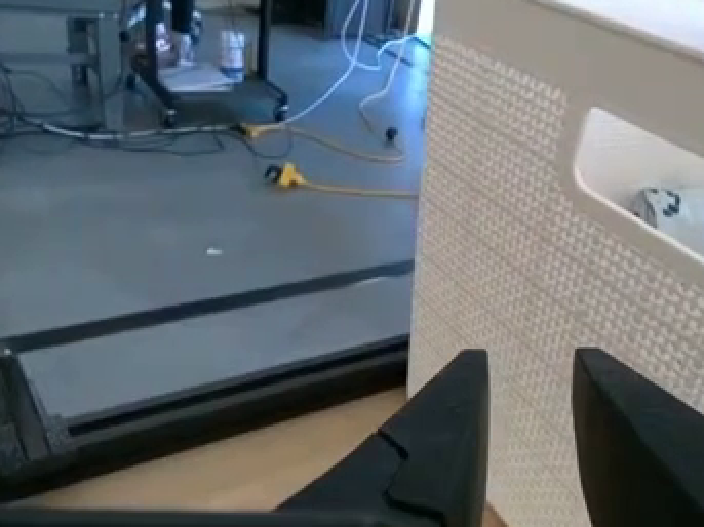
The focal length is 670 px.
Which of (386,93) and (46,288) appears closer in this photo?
(46,288)

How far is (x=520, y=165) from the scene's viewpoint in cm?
21.5

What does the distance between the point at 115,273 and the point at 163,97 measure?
1.035m

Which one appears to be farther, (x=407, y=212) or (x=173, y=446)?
(x=407, y=212)

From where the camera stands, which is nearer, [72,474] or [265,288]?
[72,474]

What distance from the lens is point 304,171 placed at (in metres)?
2.549

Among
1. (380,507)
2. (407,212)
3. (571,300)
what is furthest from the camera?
(407,212)

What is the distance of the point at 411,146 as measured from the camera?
2872 millimetres

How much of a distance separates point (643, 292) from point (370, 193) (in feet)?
7.534

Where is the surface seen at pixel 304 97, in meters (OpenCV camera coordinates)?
(-0.208, -0.775, 3.160)

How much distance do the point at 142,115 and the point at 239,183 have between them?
61.7 centimetres

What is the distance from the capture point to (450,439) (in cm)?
7.2

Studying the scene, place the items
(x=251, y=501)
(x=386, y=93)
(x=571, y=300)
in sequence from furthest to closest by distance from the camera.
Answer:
1. (x=386, y=93)
2. (x=251, y=501)
3. (x=571, y=300)

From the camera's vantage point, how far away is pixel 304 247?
2074mm

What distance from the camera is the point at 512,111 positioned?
212mm

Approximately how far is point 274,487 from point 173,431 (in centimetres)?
4.9

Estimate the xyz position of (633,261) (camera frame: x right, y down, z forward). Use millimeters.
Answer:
(80, -1, 179)

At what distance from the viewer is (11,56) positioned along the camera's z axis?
2.790m

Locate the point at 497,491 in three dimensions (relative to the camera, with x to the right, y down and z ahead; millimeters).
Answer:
(61, 96, 272)

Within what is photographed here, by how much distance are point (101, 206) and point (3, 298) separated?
20.33 inches

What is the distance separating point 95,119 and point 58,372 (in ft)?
4.648

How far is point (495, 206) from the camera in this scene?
23.2cm

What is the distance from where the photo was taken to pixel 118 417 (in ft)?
0.965
